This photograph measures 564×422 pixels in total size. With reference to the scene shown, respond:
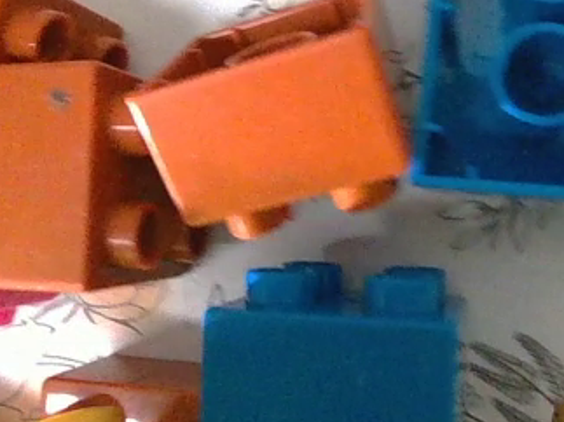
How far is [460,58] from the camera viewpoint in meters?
0.106

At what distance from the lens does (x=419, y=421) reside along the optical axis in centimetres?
7.9

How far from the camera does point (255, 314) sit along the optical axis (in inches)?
3.29

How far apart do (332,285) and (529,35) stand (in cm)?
4.5

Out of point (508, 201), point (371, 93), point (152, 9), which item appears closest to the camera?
point (371, 93)

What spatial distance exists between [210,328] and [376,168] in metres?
0.028

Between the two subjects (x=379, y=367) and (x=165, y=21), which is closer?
(x=379, y=367)

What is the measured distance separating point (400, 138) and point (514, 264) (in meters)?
0.036

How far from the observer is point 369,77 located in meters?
0.079

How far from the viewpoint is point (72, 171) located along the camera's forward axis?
3.68 inches

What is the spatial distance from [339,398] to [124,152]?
0.044 m

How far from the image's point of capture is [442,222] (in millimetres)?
109

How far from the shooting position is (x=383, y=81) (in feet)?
0.260

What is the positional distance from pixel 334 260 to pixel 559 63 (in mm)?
48

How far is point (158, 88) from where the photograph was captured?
0.085m

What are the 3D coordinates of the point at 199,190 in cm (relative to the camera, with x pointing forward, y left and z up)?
(8.9, 1.0, 0.3)

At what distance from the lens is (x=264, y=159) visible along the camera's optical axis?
86mm

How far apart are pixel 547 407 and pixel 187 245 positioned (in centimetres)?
6.2

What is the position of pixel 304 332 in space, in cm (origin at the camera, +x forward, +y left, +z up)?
(8.2, -0.3, -1.4)

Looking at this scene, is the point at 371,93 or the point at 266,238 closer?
the point at 371,93

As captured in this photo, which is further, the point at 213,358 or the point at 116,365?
the point at 116,365

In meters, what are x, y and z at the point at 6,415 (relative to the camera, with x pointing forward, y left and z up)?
(0.133, 0.052, -0.038)

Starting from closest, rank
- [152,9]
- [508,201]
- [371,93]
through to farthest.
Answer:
[371,93] → [508,201] → [152,9]
